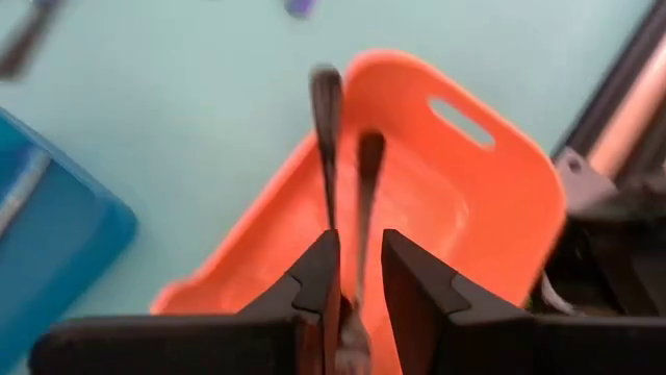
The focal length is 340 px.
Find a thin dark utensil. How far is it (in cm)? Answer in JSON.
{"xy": [325, 78], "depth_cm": 19.8}
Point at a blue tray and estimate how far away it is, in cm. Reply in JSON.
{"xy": [68, 234], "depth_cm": 22.8}
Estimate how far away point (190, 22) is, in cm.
27.1
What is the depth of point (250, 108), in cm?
26.3
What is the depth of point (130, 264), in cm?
23.1
